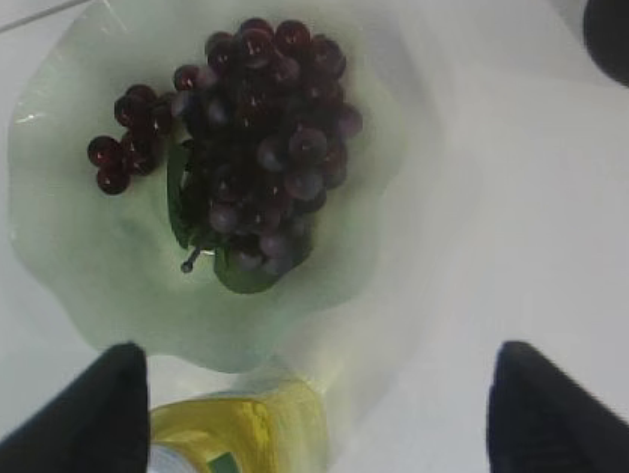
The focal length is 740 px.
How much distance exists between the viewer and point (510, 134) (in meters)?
0.420

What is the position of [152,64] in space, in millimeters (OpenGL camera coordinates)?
(-95, 101, -429)

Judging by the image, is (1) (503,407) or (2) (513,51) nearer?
(1) (503,407)

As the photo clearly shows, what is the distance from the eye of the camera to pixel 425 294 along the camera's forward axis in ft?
1.366

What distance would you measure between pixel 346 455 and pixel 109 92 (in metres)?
0.246

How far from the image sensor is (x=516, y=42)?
42.5cm

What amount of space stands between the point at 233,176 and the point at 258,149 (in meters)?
0.021

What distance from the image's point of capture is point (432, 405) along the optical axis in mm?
408

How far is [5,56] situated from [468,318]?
33.7 centimetres

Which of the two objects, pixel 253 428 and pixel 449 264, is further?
pixel 449 264

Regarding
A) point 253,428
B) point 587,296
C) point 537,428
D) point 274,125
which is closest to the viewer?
point 537,428

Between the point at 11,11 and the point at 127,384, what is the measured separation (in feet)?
1.469

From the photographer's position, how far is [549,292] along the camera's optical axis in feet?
1.330

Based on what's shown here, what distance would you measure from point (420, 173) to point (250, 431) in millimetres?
197

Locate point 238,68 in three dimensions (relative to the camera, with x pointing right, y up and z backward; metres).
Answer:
(-0.038, 0.084, -0.366)

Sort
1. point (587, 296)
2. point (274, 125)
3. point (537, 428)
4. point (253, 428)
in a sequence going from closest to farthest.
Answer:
point (537, 428) < point (253, 428) < point (274, 125) < point (587, 296)

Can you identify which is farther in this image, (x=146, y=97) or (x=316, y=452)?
(x=146, y=97)

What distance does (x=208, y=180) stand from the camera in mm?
389

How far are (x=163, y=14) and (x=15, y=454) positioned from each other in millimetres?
369

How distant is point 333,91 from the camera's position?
1.210ft

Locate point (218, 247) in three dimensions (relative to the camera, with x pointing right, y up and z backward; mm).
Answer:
(-53, -6, -412)

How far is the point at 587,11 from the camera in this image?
41.0cm

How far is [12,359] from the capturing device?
1.480ft
